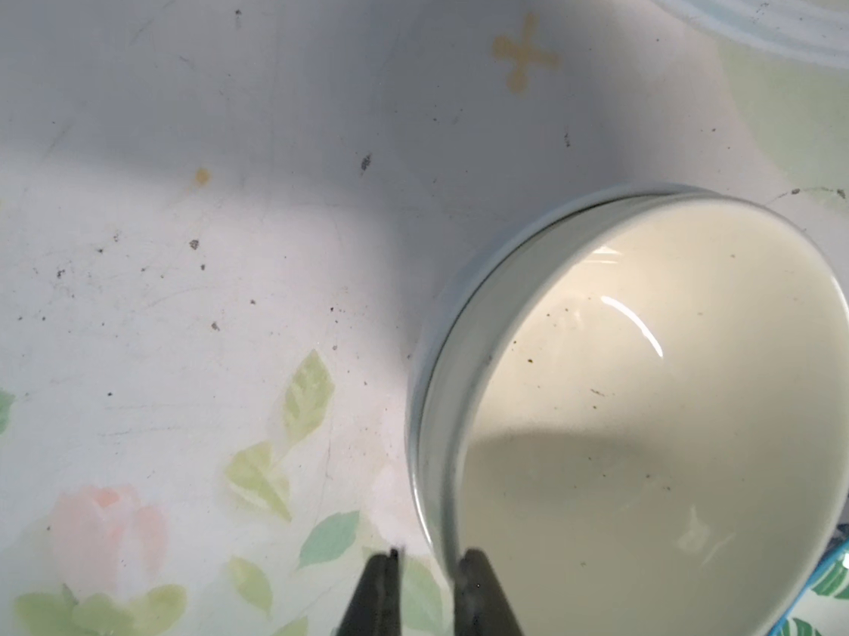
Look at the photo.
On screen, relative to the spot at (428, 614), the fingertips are higher.
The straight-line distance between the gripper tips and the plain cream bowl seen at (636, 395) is 8.8 centimetres.
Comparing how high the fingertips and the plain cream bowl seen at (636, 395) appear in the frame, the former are lower.
